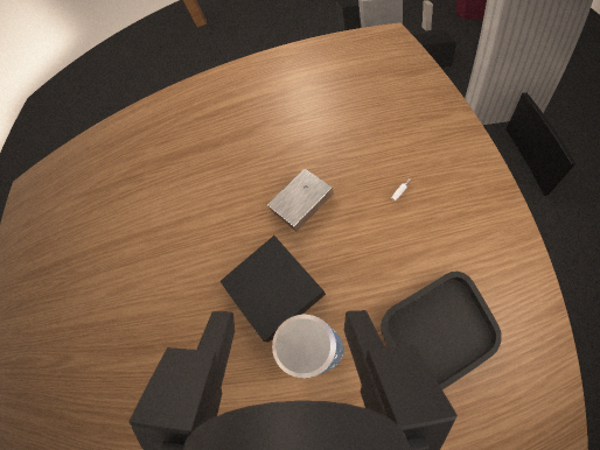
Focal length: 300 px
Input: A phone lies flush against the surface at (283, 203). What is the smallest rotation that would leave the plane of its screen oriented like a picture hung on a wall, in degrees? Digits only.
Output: 90
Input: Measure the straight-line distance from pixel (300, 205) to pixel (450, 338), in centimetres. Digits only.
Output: 26
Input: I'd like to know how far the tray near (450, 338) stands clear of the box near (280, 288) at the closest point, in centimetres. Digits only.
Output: 8
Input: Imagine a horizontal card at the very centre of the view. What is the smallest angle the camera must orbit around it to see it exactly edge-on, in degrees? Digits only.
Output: 63
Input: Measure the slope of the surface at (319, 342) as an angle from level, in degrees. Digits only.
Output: 0
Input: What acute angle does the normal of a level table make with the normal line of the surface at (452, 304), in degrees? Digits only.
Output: 0
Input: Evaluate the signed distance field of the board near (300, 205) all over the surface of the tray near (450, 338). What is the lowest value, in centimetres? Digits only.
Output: 16
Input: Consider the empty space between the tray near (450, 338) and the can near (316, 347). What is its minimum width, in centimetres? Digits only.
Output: 5
